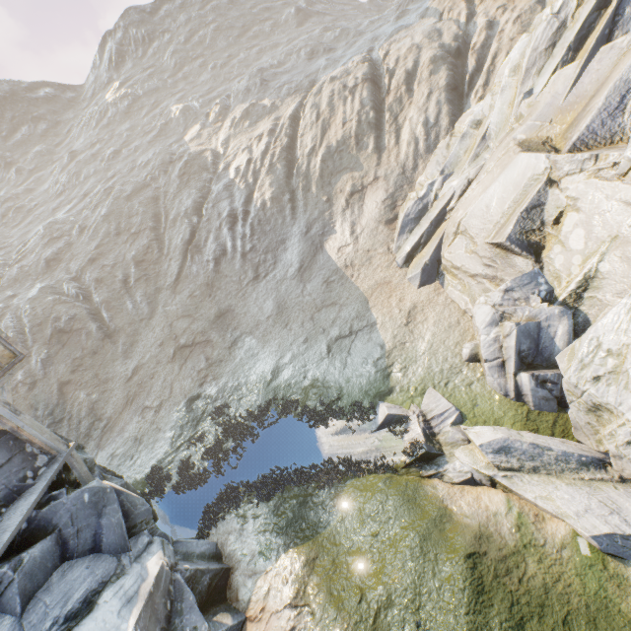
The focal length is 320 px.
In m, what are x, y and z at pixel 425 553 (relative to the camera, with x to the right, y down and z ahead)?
(3.10, 6.71, 8.89)

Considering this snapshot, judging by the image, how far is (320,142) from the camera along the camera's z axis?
30625mm

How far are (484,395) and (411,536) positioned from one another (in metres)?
6.04

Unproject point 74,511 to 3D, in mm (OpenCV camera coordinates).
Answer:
(-7420, 6024, 9711)

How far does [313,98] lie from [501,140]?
2597cm

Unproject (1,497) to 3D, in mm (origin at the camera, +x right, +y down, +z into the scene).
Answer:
(-9385, 5437, 9430)

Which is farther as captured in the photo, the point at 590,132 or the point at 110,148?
the point at 110,148

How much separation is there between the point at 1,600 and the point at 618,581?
15.0m

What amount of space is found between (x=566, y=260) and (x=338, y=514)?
12.5 m

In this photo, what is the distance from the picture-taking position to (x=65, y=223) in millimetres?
42219

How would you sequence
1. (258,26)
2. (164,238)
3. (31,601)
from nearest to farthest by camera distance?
(31,601) → (164,238) → (258,26)

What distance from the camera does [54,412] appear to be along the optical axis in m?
24.3

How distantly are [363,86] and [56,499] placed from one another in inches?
1487

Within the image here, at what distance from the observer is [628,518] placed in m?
7.78

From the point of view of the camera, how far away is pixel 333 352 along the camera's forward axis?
18547mm

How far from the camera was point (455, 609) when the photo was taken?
7590 mm

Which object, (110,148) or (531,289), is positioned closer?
(531,289)

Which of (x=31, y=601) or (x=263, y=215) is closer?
(x=31, y=601)

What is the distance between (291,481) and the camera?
13.4m

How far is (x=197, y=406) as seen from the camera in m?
20.2

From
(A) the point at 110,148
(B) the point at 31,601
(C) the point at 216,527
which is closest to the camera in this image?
(B) the point at 31,601

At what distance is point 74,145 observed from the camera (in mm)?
65375

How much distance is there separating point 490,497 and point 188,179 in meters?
41.8
